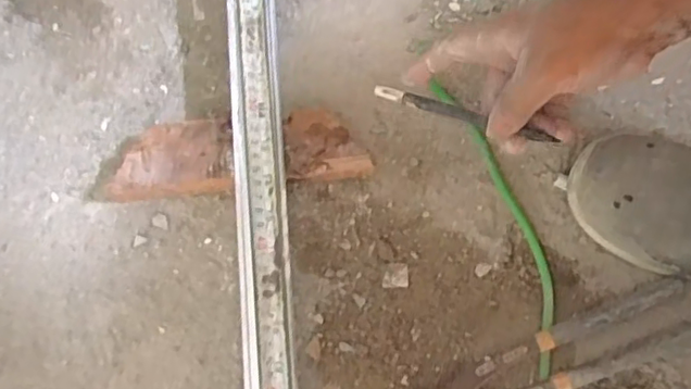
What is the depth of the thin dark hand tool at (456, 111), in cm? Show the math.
Edges: (373, 91), (560, 141)
True span across the line of sight ≈ 13.5 cm
Span in the image = √((560 − 373)² + (141 − 91)²) = 194 px
Focal length ≈ 650 px
Depth = focal length × true span ÷ span in the image = 650 × 13.5 ÷ 194 = 45.2 cm
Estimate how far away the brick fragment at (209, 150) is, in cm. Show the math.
Edges: (105, 185), (372, 158)
True span across the line of sight ≈ 20.8 cm
Span in the image = √((372 − 105)² + (185 − 158)²) = 268 px
Depth = focal length × true span ÷ span in the image = 650 × 20.8 ÷ 268 = 50.4 cm
